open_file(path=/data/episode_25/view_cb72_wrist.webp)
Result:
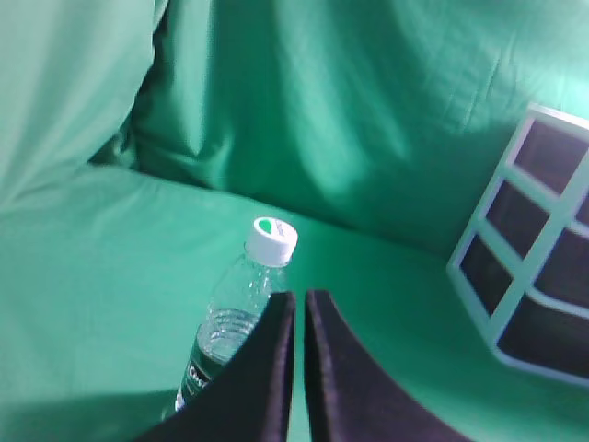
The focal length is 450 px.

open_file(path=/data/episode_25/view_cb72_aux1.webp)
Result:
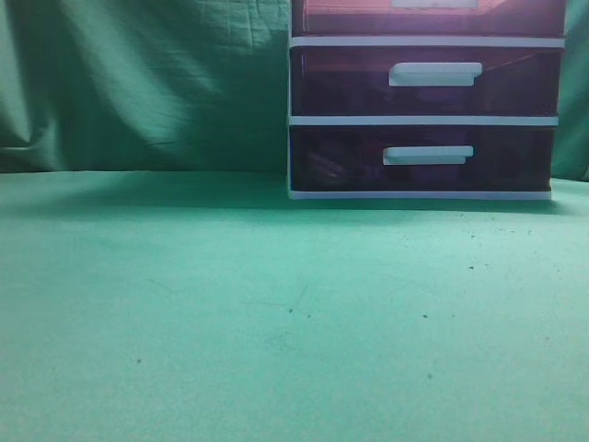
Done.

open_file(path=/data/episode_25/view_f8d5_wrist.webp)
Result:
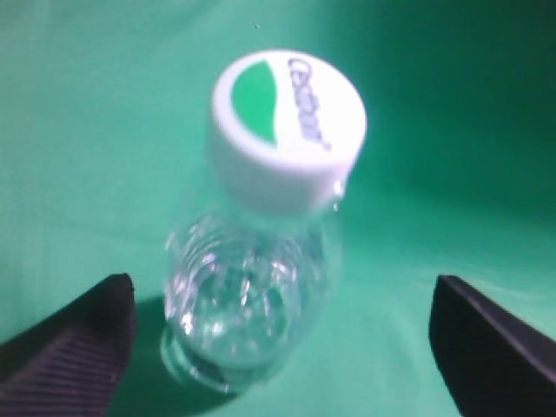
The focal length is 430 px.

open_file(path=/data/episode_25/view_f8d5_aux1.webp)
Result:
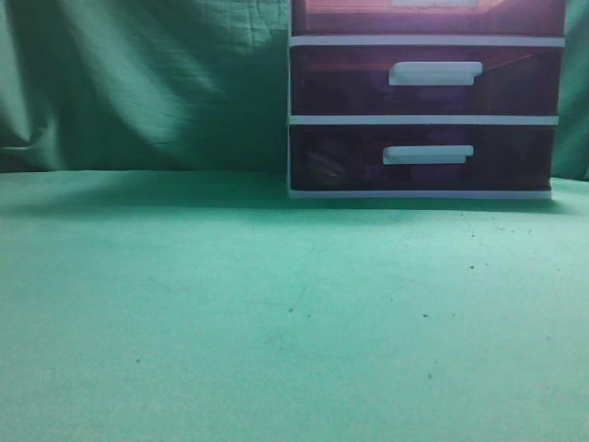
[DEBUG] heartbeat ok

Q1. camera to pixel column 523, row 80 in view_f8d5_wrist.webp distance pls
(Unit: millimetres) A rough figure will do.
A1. 376

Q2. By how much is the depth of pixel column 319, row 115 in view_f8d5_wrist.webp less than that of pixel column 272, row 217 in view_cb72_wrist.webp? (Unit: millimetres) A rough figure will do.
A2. 643

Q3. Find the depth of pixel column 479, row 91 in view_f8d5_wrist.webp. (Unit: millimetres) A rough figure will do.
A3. 360

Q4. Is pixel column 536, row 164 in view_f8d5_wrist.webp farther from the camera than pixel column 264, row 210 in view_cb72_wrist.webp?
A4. Nope

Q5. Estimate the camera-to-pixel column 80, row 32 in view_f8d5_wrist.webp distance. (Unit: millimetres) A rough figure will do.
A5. 342

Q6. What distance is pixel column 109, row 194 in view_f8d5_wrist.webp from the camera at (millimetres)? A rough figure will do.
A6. 270

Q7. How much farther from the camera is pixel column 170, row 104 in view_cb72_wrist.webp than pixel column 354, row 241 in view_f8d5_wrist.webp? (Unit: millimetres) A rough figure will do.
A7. 405

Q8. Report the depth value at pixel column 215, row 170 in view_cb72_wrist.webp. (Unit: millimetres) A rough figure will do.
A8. 726

